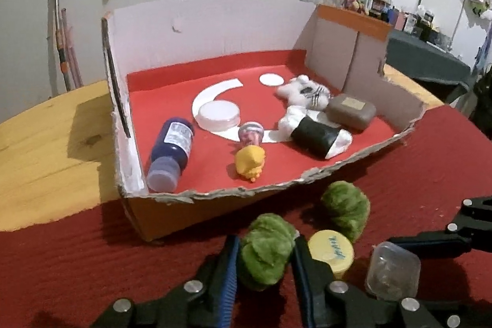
Q1. If a scanner swept across the photo starting from its right edge, which would it reach first, the blue bottle at x=171, y=152 or the green pompom?
A1. The green pompom.

Q2. In a mirror-image copy of this photo, is the blue bottle at x=171, y=152 to the right or left of the green pompom?
A2. Right.

Q3. If depth keying removed only the more distant of the green pompom and the blue bottle at x=171, y=152, would the blue bottle at x=171, y=152 stay in the picture?
A3. No.

Q4. With depth measured from the camera, does `depth(the blue bottle at x=171, y=152) > depth(the green pompom)` hold?
A4. Yes.

